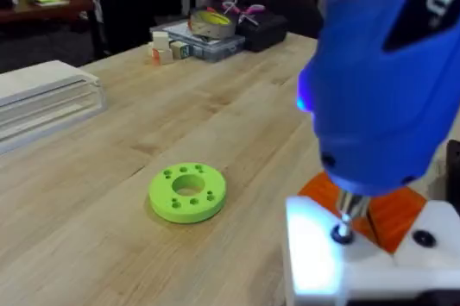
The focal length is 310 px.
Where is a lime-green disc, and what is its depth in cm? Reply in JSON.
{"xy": [188, 185], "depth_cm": 39.0}
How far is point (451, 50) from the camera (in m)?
0.092
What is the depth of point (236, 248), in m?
0.332
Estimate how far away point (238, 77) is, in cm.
67.2
